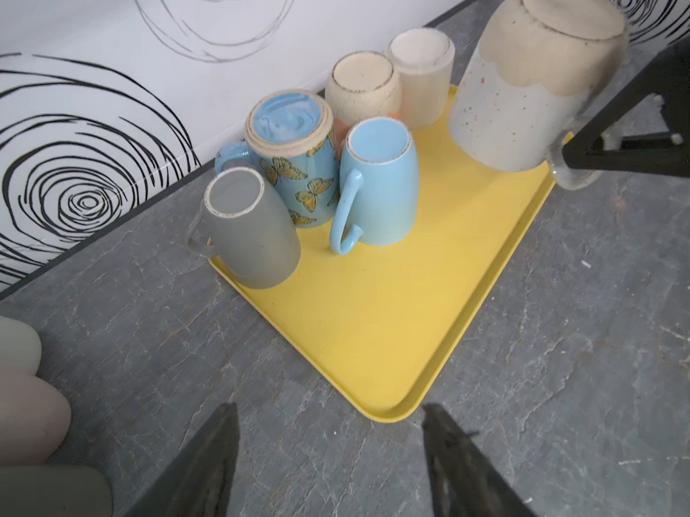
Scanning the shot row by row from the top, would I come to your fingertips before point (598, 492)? yes
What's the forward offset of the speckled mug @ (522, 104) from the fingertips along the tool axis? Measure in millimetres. 165
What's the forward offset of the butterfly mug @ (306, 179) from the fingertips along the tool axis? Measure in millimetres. 235
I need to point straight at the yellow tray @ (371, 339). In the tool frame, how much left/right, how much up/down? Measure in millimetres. 41 right; 130 down
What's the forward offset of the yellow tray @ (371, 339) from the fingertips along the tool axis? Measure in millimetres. 166
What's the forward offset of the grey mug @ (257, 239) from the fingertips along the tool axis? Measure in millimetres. 189
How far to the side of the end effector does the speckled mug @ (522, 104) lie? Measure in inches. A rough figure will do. 5 right
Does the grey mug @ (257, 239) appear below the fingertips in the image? no
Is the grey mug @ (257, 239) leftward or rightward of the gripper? left
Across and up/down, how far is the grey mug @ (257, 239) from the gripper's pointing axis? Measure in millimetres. 61 left; 43 down
